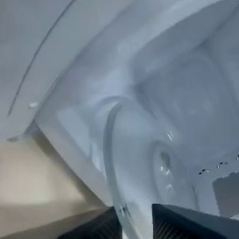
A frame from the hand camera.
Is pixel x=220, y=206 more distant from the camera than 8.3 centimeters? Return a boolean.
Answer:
True
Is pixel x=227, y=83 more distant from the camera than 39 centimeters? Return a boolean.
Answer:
False
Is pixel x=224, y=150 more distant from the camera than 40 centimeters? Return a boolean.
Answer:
False
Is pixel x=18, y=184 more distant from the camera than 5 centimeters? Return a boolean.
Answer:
True
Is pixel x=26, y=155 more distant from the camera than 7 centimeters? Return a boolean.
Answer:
True
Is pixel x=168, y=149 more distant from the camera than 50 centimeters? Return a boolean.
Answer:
False
